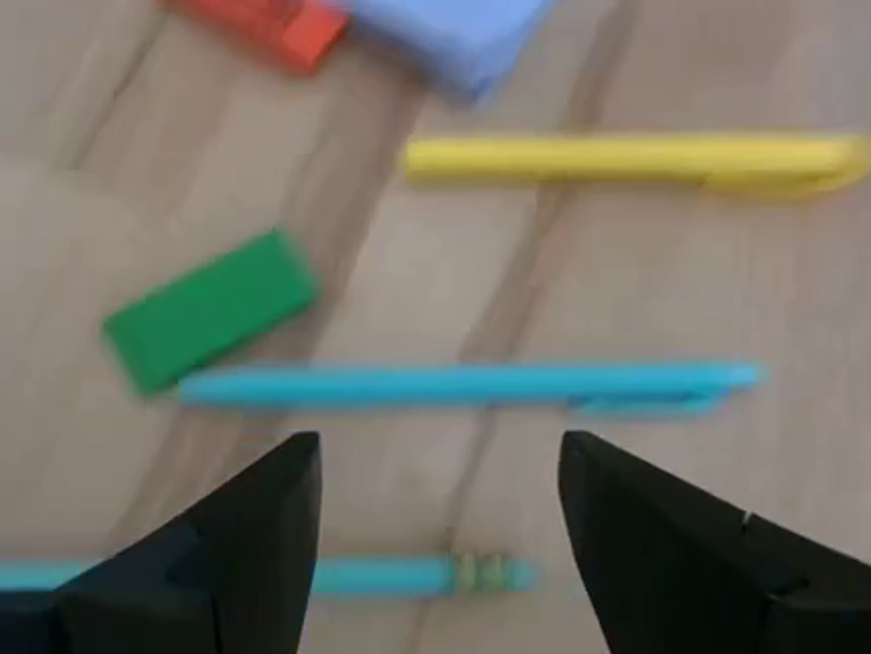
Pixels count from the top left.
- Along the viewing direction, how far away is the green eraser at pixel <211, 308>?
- Approx. 15.3 cm
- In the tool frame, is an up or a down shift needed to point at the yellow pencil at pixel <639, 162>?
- Up
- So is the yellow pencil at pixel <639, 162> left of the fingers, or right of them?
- Right
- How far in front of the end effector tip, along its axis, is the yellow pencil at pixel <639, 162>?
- Approx. 8.6 cm
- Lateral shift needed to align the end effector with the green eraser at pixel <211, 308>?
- 4.9 cm to the left
